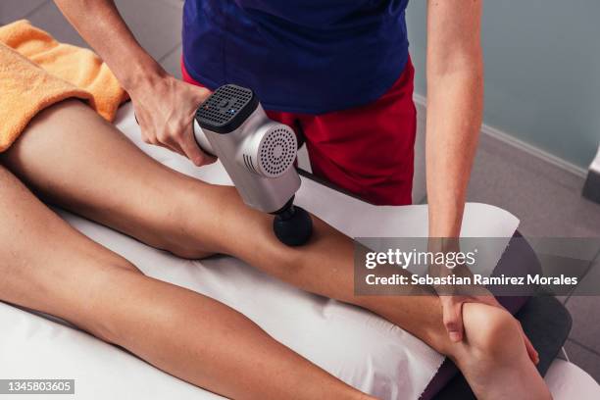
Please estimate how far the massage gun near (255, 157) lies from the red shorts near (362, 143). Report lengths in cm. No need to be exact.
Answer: 35 centimeters
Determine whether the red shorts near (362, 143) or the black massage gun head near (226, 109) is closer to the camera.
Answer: the black massage gun head
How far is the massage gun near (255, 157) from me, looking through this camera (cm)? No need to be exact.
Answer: 148 centimeters
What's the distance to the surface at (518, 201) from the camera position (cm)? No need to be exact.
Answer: 231 centimeters
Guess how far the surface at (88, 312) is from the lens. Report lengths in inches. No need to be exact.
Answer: 64 inches
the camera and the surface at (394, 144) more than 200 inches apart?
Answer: no
